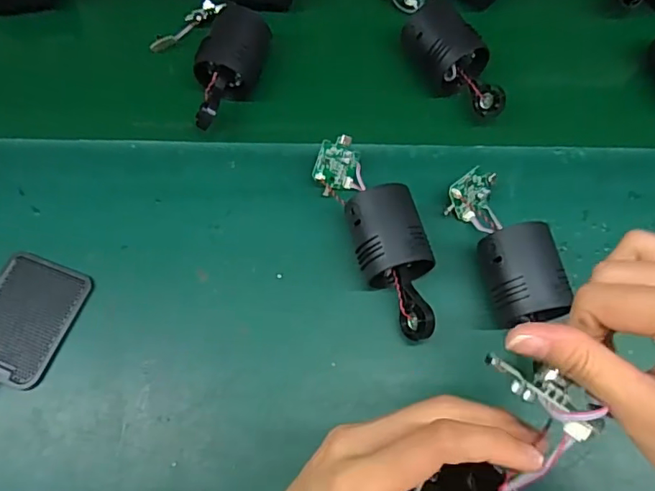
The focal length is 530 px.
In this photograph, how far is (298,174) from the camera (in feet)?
1.536

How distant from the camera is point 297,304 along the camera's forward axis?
0.424 meters

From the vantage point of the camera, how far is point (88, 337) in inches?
16.74

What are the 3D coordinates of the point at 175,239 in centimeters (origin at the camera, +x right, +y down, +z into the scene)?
(-12.9, -0.5, 45.0)

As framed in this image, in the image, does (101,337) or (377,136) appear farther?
(377,136)

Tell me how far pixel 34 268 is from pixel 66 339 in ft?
0.235

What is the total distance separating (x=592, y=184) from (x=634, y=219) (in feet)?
0.145

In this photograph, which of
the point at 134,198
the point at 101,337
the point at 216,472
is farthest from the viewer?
the point at 134,198

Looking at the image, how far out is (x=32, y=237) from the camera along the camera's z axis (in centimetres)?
46.5

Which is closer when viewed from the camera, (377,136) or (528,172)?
(528,172)

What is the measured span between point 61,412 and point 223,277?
15.8 centimetres

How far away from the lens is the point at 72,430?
1.319 ft

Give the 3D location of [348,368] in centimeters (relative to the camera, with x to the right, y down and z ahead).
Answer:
(1.6, 9.5, 40.5)

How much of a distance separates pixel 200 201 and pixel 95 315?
12.7 cm

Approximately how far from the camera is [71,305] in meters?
0.435

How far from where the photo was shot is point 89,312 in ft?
1.423

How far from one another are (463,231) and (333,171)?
0.398 ft

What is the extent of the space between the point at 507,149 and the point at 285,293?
233 millimetres

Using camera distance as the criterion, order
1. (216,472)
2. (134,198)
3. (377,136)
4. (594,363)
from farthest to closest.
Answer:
1. (377,136)
2. (134,198)
3. (216,472)
4. (594,363)

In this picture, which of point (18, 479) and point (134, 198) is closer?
point (18, 479)

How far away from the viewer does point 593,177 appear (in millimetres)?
450

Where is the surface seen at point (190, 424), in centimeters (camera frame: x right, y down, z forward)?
(-10.2, 13.4, 39.6)

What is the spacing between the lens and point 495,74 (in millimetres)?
1001
